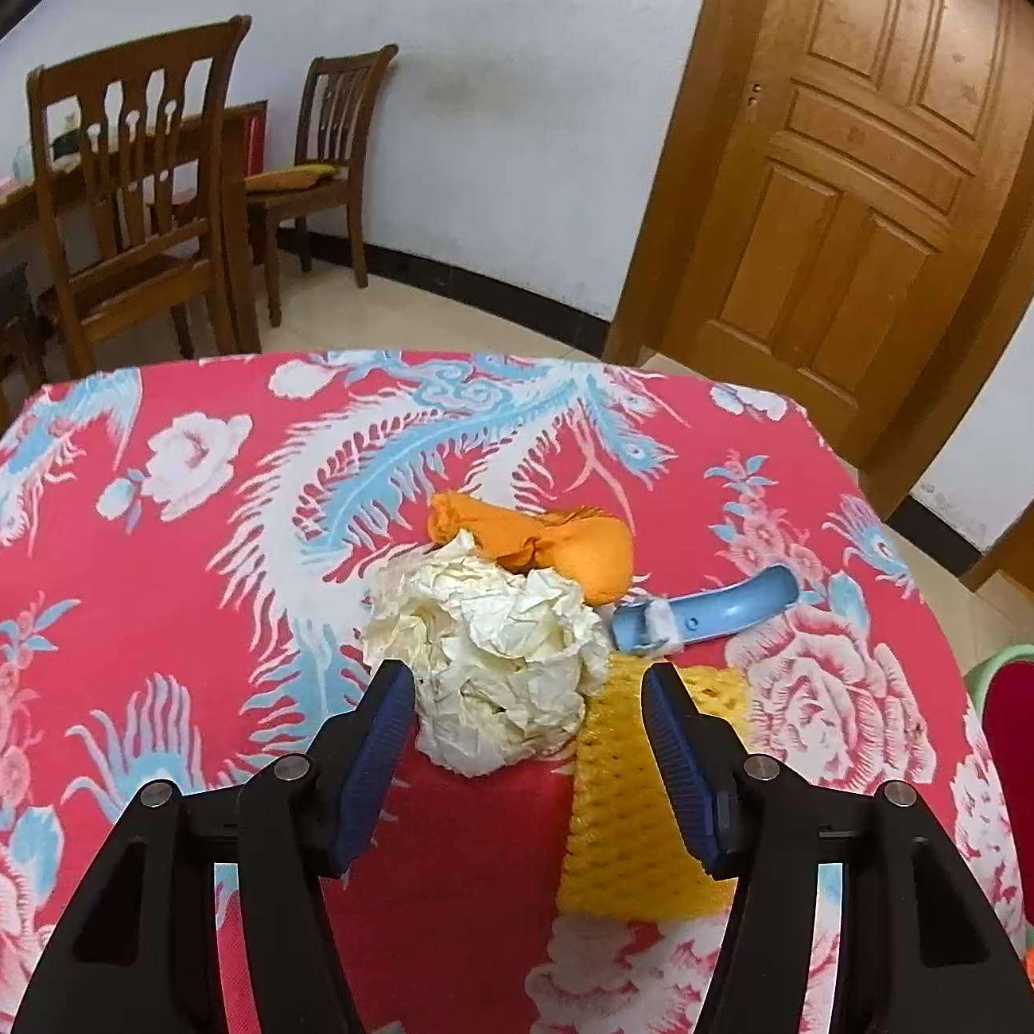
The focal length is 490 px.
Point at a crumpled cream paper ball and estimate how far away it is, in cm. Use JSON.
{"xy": [492, 657], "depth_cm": 11.7}
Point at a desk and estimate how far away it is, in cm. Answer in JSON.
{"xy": [146, 572], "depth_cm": 15.0}
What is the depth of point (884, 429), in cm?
120.1
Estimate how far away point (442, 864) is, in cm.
11.4
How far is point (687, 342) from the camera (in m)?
1.410
